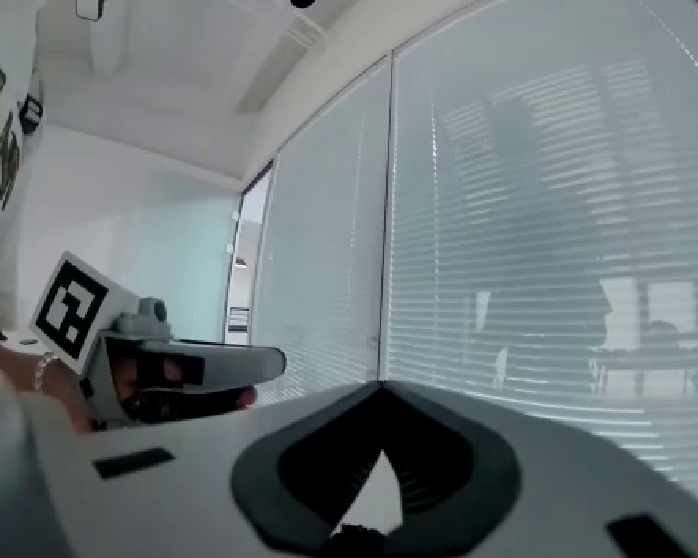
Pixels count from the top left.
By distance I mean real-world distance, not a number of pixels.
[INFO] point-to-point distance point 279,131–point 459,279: 1.822m.
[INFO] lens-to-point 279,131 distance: 1.679m.
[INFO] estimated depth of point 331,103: 1.144m.
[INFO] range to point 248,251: 2.308m.
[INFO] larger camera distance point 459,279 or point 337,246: Point 337,246.
